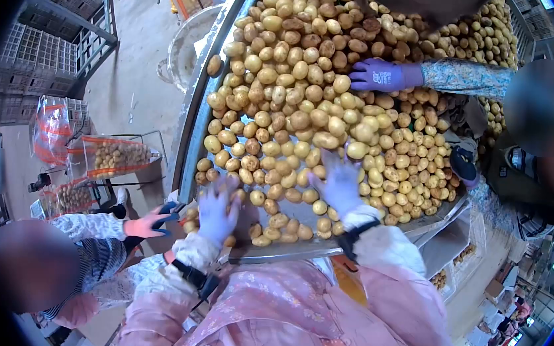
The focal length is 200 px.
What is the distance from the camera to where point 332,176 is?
1.555ft

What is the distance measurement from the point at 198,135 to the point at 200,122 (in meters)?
0.035

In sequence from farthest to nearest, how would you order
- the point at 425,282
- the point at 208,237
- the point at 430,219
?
the point at 430,219, the point at 208,237, the point at 425,282

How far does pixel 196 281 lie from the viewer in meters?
0.354

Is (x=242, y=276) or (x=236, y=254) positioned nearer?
(x=242, y=276)

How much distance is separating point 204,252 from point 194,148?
0.268 m

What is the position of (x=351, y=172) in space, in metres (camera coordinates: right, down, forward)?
(0.183, -0.001, 0.476)

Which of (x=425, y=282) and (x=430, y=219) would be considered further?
(x=430, y=219)

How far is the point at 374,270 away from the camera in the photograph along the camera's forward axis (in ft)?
0.998

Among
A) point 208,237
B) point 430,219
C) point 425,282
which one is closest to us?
point 425,282

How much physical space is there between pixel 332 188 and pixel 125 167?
1.099 meters

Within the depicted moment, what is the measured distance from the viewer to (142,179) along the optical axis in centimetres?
120.3

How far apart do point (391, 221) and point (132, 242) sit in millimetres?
1092

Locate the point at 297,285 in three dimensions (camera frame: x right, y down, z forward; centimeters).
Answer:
(3.4, 20.2, 32.6)

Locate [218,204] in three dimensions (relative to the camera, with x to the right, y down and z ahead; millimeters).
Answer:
(-128, 69, 433)

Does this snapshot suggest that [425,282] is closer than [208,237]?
Yes

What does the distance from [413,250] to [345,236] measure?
0.520ft

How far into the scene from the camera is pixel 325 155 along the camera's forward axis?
1.571ft

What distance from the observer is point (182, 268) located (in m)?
0.349

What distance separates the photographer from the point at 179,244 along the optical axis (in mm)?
389

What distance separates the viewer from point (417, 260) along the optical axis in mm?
272

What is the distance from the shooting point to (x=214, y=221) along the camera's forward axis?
41.8 centimetres

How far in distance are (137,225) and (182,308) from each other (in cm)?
30.7
